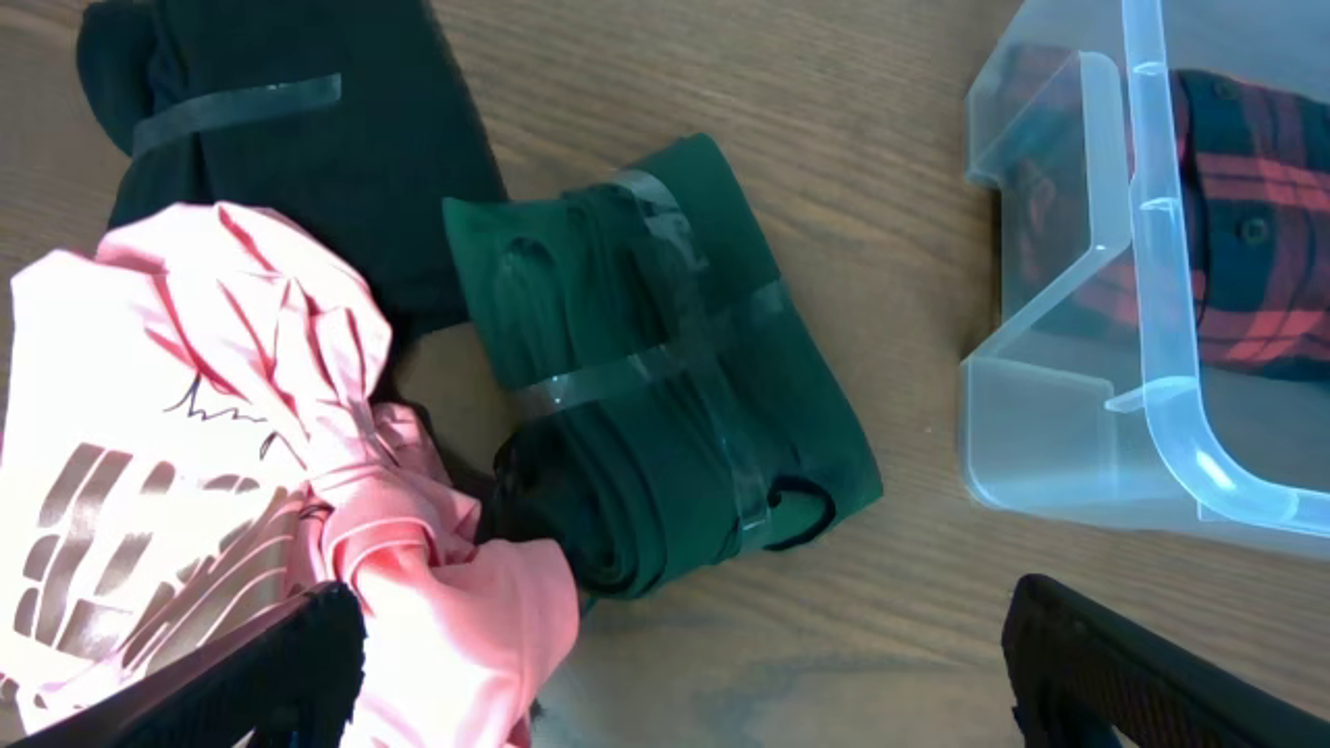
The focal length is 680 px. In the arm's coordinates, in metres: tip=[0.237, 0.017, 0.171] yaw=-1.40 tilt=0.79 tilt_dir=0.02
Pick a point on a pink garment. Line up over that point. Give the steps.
Pink garment: at (215, 485)
Going straight down, the gripper lands at: (599, 606)
Offset right in the picture ~ -0.129 m
Offset up in the picture ~ 0.035 m
Picture right, in the arm's axes = (cos(yaw), sin(yaw)) = (cos(-1.40), sin(-1.40)) = (0.170, -0.985)
Picture up, in the arm's axes = (-sin(yaw), cos(yaw)) = (0.985, 0.170)
Move = offset right * picture right + offset up * picture up = -0.129 * (0.170, -0.985) + 0.035 * (0.985, 0.170) = (0.013, 0.133) m
Goal = tip + move = (0.237, 0.017) + (0.013, 0.133) = (0.250, 0.150) m
Length of the move = sqrt(0.013**2 + 0.133**2) = 0.134 m
Lined up before moving (within 0.02 m)? 0.134 >= 0.02, so no
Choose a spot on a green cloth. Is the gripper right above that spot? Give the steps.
Green cloth: at (578, 287)
Going straight down, the gripper lands at: (599, 606)
Offset right in the picture ~ -0.014 m
Offset up in the picture ~ 0.109 m
Picture right, in the arm's axes = (cos(yaw), sin(yaw)) = (cos(-1.40), sin(-1.40)) = (0.170, -0.985)
Picture up, in the arm's axes = (-sin(yaw), cos(yaw)) = (0.985, 0.170)
Move = offset right * picture right + offset up * picture up = -0.014 * (0.170, -0.985) + 0.109 * (0.985, 0.170) = (0.105, 0.032) m
Goal = tip + move = (0.237, 0.017) + (0.105, 0.032) = (0.342, 0.049) m
Length of the move = sqrt(0.105**2 + 0.032**2) = 0.110 m
Lined up (within 0.02 m)? 0.110 >= 0.02, so no
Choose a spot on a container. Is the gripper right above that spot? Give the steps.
Container: at (1133, 435)
Going straight down, the gripper lands at: (599, 606)
Offset right in the picture ~ 0.145 m
Offset up in the picture ~ 0.048 m
Picture right, in the arm's axes = (cos(yaw), sin(yaw)) = (cos(-1.40), sin(-1.40)) = (0.170, -0.985)
Picture up, in the arm's axes = (-sin(yaw), cos(yaw)) = (0.985, 0.170)
Move = offset right * picture right + offset up * picture up = 0.145 * (0.170, -0.985) + 0.048 * (0.985, 0.170) = (0.072, -0.135) m
Goal = tip + move = (0.237, 0.017) + (0.072, -0.135) = (0.309, -0.118) m
Length of the move = sqrt(0.072**2 + (-0.135)**2) = 0.153 m
Lined up (within 0.02 m)? 0.153 >= 0.02, so no
